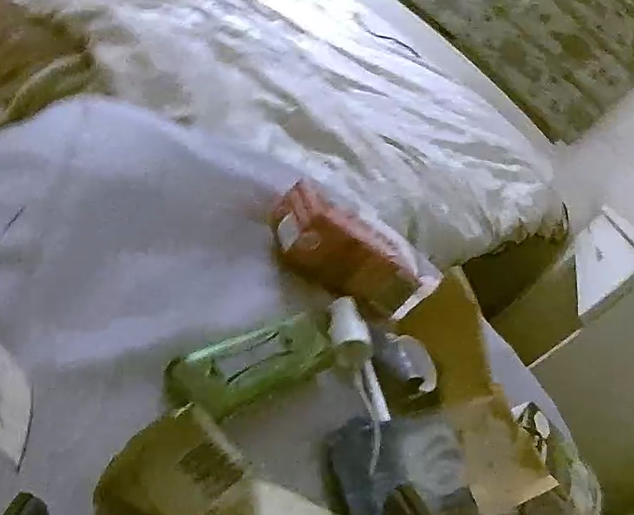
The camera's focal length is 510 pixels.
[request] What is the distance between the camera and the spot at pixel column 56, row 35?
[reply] about 61.4 centimetres
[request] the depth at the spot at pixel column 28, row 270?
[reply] about 16.9 centimetres
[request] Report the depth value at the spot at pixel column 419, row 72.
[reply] about 179.7 centimetres
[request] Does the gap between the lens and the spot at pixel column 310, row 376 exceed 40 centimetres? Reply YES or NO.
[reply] NO
